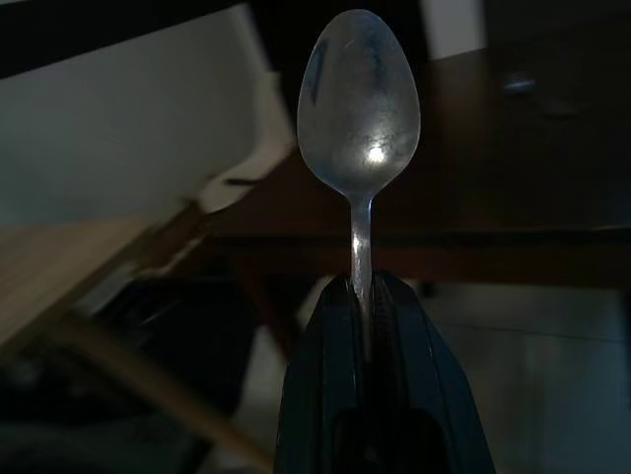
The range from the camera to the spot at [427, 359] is 72 millimeters.
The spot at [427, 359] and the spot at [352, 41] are 97 millimeters apart.
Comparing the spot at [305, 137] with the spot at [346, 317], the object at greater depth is the spot at [305, 137].
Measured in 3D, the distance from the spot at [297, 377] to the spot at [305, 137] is 82 millimeters.
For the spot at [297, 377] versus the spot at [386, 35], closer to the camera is the spot at [297, 377].
